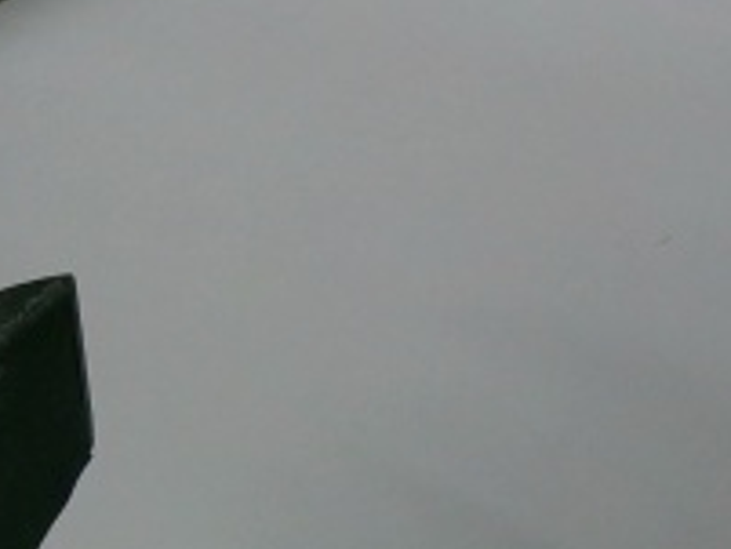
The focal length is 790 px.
Query: Checking: how far is point (x=485, y=194) from my camera right now? Round it. Say it as you would aloud.
Result: twenty-nine centimetres
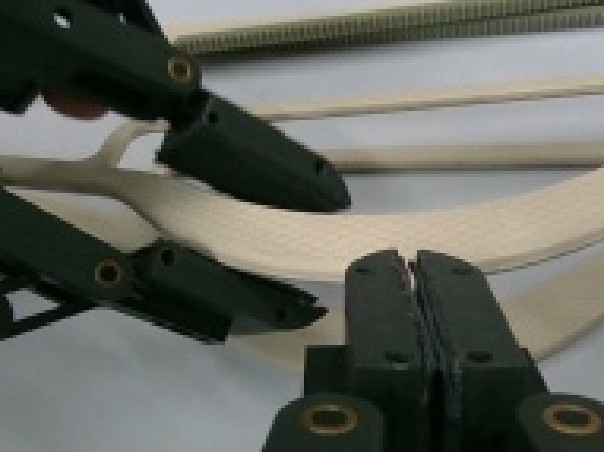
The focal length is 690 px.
Query: Checking: how far is point (x=352, y=191) from my camera right now? Round it. Say it as you would aloud.
Result: nineteen centimetres
